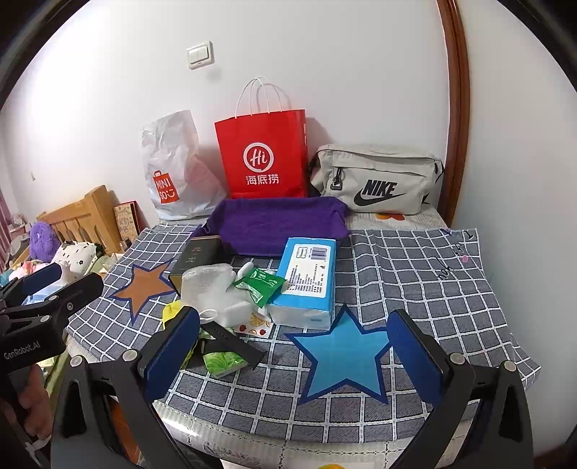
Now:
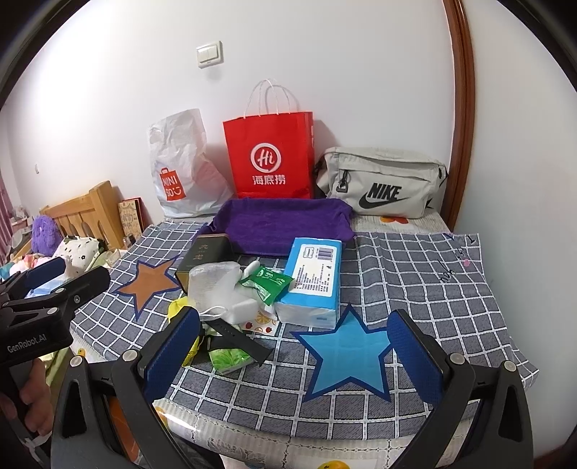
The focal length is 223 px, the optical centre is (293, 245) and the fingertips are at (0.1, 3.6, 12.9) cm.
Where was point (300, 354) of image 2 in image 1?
[294, 356]
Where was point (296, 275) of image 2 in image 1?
[289, 276]
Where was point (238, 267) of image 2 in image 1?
[231, 269]
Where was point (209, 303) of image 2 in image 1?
[202, 306]
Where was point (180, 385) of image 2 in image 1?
[176, 389]
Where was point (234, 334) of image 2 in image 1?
[228, 337]
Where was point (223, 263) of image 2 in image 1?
[215, 265]
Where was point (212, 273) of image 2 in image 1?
[205, 276]
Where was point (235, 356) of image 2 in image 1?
[229, 359]
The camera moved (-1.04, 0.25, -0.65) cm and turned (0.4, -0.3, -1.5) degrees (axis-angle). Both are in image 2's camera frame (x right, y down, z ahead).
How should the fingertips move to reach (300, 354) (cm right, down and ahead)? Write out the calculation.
Match in image 1: (294, 356)
Lens distortion: small
With the camera's turn undone = (294, 356) rotated by (-0.4, 0.3, 1.5) degrees = (292, 358)
Parallax in x = 292 - 300 = -8 px, too small to triangulate
Depth ≈ 28.7 cm
Right of the camera ≈ 1.0 cm
Down from the camera ≈ 15.3 cm
From the fingertips = (right, down, depth) - fingertips = (1.0, 15.3, 28.7) - (0.1, 3.6, 12.9) = (0.9, 11.7, 15.8) cm
Between the fingers? no
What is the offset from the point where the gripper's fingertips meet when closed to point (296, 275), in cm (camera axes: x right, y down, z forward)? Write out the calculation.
Match in image 1: (289, 276)
Lens distortion: small
With the camera's turn undone = (289, 276) rotated by (-0.4, 0.3, 1.5) degrees = (289, 277)
Parallax in x = 289 - 296 = -7 px, too small to triangulate
Depth ≈ 33.9 cm
Right of the camera = (x - centre x) * depth / focal length = (296 - 293) * 33.9 / 223 = 0.5 cm
Down from the camera = (y - centre y) * depth / focal length = (275 - 245) * 33.9 / 223 = 4.6 cm
From the fingertips = (right, down, depth) - fingertips = (0.5, 4.6, 33.9) - (0.1, 3.6, 12.9) = (0.4, 1.0, 21.0) cm
Between the fingers? no
